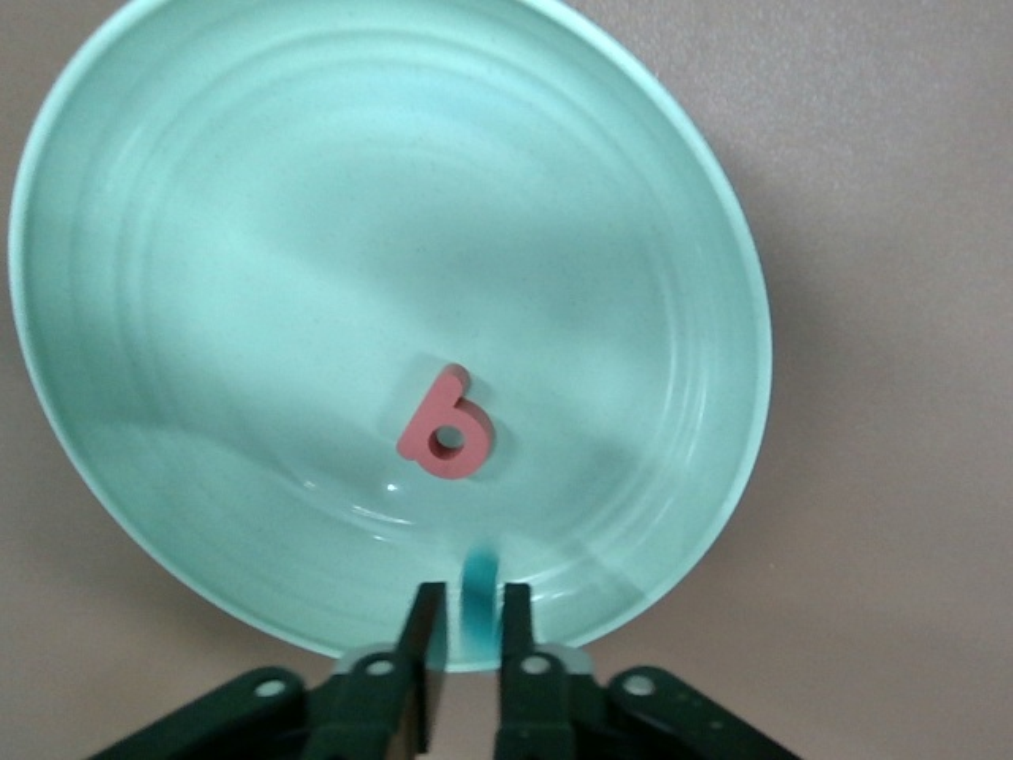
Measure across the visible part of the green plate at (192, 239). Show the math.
Actual size ≈ 19.3 cm
Opposite edges: (18, 329), (770, 329)
Size in the image = 770 - 18 = 752 px
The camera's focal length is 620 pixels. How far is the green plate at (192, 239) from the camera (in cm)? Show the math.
Depth = focal length · actual size / size in the image = 620 · 19.3 / 752 = 15.9 cm
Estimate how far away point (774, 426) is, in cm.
17.9
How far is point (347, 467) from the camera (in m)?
0.199
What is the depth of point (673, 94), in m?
0.148
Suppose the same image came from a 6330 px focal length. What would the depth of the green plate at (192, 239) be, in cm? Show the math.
Depth = focal length · actual size / size in the image = 6330 · 19.3 / 752 = 162.5 cm
